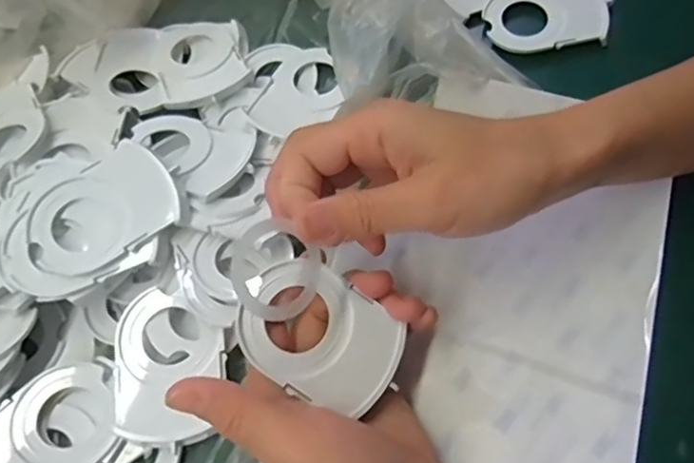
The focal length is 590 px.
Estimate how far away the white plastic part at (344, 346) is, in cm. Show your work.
Endpoints: (249, 283), (390, 384)
Physical size ~ 7.9 cm
Size in the image = sqrt((390 - 249)**2 + (384 - 283)**2) = 173 px
Depth = focal length * physical size / size in the image = 590 * 7.9 / 173 = 26.9 cm
